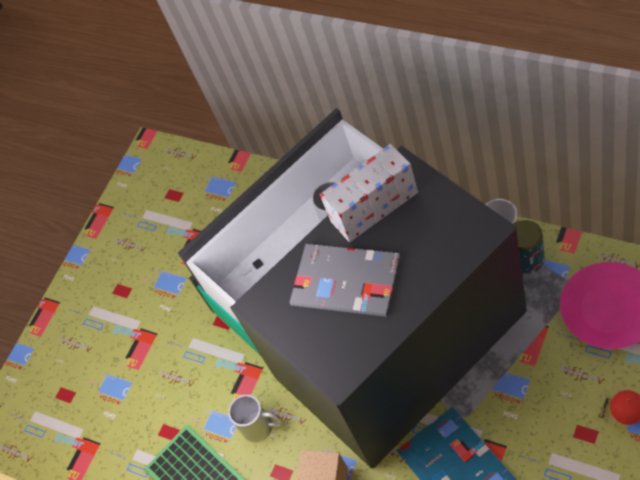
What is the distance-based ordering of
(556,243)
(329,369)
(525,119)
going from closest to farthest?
(329,369), (556,243), (525,119)

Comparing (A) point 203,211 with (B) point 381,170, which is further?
(A) point 203,211

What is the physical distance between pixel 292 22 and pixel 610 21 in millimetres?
1349

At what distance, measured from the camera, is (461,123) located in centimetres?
264.6

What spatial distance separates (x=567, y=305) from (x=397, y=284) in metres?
0.460

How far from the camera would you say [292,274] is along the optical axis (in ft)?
6.690

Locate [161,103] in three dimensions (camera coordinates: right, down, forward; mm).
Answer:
(-548, -472, 3699)

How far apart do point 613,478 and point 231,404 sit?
30.29 inches

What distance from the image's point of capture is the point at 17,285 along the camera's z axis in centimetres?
343.8

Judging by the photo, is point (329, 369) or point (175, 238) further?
point (175, 238)

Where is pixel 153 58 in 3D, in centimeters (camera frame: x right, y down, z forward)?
(-59.4, -64.7, 381.6)

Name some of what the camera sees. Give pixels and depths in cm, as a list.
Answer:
- plate (603, 305): 223.3 cm
- box (369, 192): 197.3 cm

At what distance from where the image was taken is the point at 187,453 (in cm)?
225.7

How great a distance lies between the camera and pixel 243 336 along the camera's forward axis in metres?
2.326

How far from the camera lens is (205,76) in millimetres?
2954

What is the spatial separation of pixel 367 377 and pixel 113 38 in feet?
7.851

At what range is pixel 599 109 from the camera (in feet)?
7.802

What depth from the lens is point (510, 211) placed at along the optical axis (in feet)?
7.639
